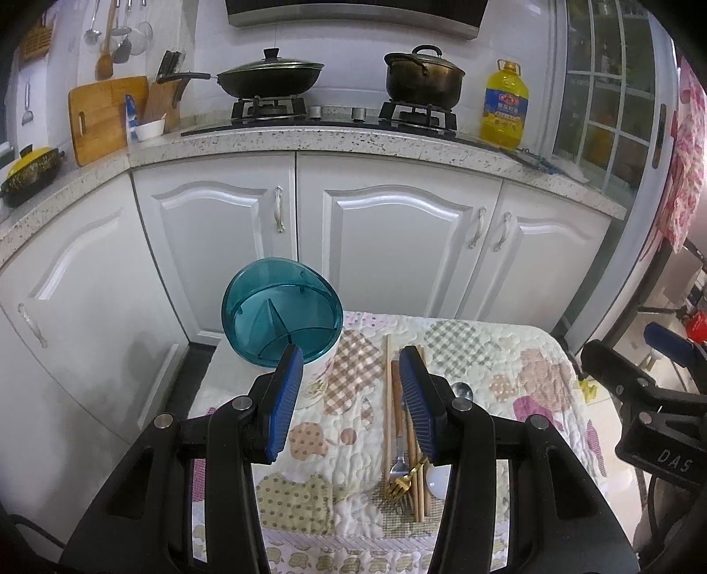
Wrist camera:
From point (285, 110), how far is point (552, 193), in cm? They're about 76.4 cm apart.
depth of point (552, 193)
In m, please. Point (552, 193) sits about 0.485 m away.
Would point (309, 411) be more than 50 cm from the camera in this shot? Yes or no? no
